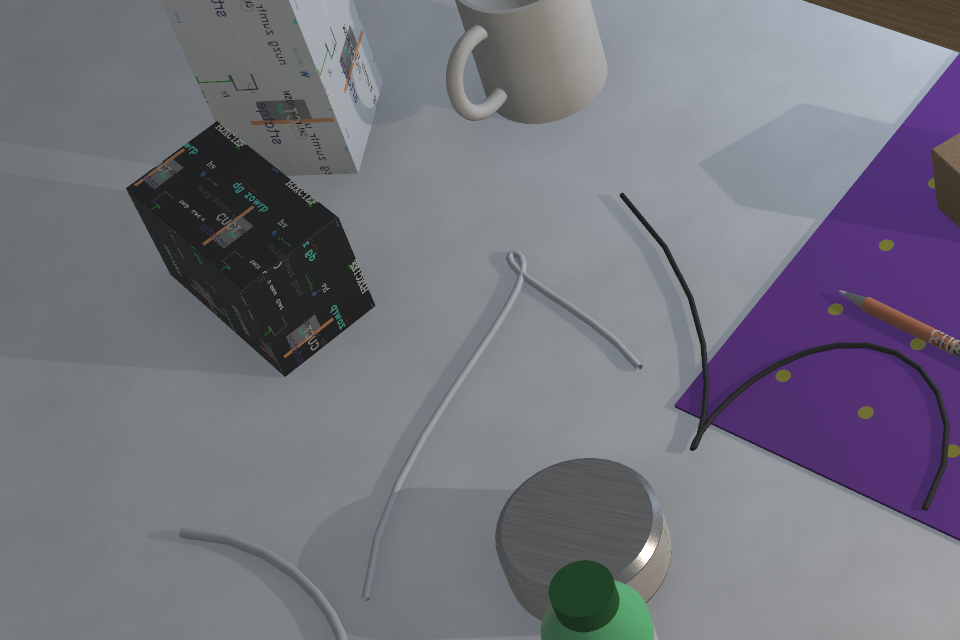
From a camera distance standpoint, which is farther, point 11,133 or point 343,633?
point 11,133

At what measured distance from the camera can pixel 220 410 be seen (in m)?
1.26

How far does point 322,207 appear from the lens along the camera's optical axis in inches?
48.41

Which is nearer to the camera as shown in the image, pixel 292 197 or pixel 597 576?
pixel 597 576

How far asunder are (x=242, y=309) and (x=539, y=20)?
240 mm

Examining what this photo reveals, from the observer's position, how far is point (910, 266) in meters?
1.20

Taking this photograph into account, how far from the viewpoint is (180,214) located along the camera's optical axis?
125.3 centimetres

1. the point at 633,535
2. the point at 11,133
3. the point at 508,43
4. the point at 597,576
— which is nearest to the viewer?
the point at 597,576

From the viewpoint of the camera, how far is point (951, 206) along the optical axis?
1.21 meters

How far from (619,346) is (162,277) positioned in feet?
0.97

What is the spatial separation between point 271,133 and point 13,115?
222 mm

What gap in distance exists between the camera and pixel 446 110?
1.37m

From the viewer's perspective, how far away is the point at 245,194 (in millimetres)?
1251

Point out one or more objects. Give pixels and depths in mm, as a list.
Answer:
- can (582,527): 1105 mm

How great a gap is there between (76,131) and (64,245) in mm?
100

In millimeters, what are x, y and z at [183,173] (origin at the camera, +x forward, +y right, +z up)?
(1274, -169, 84)

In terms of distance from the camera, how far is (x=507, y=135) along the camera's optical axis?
1344mm

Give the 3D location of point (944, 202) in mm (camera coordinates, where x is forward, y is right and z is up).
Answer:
(1212, 252, 64)
